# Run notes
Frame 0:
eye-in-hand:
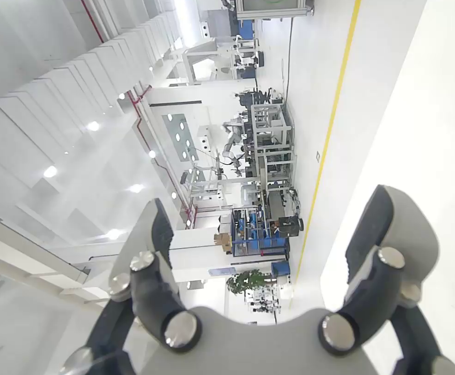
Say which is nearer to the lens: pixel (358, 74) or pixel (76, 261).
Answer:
pixel (358, 74)
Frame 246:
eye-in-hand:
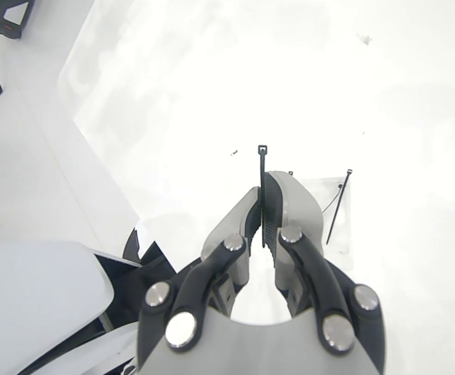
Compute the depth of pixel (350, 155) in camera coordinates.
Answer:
about 0.22 m
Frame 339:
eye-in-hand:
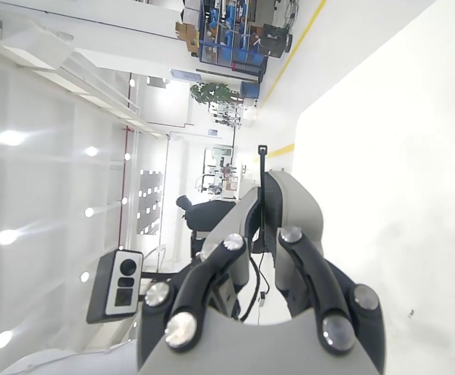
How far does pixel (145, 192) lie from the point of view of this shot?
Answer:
about 7.68 m
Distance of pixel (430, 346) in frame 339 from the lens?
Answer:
about 0.19 m
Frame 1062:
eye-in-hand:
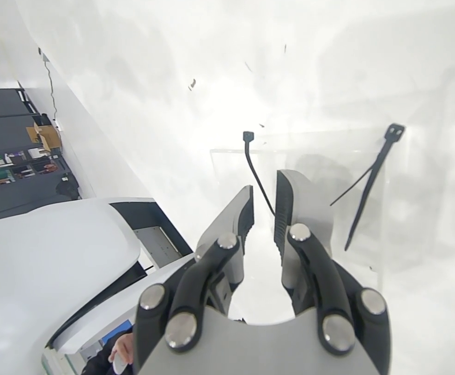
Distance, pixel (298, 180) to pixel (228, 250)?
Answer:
about 0.05 m
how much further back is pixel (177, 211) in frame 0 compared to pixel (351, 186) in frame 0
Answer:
about 5.83 m
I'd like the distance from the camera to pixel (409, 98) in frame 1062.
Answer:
about 0.08 m
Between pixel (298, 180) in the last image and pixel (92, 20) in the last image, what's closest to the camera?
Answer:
pixel (298, 180) in the last image
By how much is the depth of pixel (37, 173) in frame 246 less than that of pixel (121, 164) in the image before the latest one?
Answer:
5.37 m
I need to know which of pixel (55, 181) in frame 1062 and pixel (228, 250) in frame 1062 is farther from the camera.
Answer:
pixel (55, 181) in frame 1062
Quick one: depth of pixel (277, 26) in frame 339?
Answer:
about 3.35 m
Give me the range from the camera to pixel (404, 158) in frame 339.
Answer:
about 0.24 m
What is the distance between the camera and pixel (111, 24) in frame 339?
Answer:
about 4.60 m
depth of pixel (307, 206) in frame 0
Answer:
about 3.34 m
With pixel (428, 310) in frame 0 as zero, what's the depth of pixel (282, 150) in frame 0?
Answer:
about 3.92 m
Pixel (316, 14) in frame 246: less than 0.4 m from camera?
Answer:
yes
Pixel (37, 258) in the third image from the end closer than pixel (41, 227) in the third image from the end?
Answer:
yes
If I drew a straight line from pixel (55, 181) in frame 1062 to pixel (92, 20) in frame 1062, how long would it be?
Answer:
about 5.22 m
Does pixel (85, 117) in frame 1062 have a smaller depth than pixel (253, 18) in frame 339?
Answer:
yes
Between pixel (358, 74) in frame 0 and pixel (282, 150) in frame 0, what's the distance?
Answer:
about 2.70 m
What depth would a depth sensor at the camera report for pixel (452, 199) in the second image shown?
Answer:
about 0.17 m
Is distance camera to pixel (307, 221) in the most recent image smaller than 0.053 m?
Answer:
no
